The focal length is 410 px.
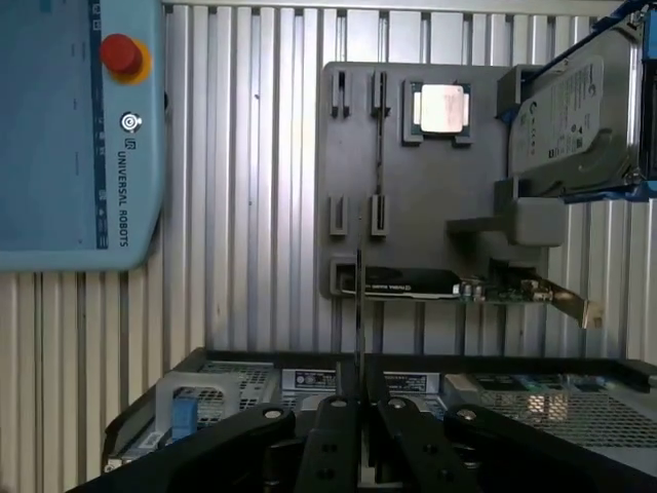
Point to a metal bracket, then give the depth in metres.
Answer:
(572,305), 0.272 metres

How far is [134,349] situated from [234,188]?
0.178 metres

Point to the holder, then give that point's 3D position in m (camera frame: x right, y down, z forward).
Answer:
(411, 195), at (0.077, -0.051, 0.372)

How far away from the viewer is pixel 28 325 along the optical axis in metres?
0.374

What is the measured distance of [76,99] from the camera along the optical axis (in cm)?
33.5

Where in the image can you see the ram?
(359, 307)

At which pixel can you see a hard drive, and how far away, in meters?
[575,113], 0.275 meters

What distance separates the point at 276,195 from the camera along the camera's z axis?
0.379 meters

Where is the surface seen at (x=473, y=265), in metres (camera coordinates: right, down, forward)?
(0.136, 0.013, 0.375)

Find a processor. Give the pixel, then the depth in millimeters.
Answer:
[442,109], 357 millimeters

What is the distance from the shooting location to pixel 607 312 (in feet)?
1.276

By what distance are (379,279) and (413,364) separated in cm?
11.2

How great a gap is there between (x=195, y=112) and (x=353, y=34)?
0.165 m

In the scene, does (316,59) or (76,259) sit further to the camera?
(316,59)

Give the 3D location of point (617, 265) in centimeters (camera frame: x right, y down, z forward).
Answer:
(28.2, 1.4, 38.9)

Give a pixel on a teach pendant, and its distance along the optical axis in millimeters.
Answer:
(72,134), 337 millimeters

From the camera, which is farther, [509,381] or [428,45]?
[428,45]

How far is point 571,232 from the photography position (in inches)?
15.24

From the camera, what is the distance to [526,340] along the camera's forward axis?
387 mm

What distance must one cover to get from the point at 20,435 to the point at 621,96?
55.0 cm

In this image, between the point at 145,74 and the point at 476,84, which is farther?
the point at 476,84

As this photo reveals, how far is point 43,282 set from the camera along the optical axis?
37.4cm

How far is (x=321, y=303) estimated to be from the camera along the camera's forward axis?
0.382 meters
